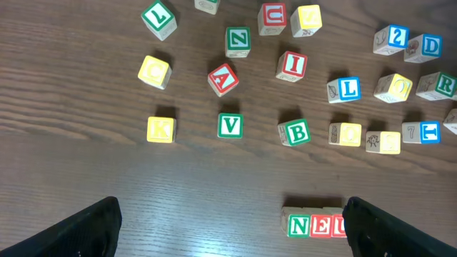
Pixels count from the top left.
Camera frame question: should the TCP go up or down to point at the wooden block at x=393, y=36?

Up

How much further along its pointing direction must the tool tip go to reach the level of the wooden block at x=393, y=36 (centimeters)?

27.0 cm

Is the wooden block at x=393, y=36 sitting left or right of the fingertips?

Right

How far forward is the green-faced cube at x=237, y=34, measured from the fingertips along where the gripper points (centimeters)?

24.5 cm

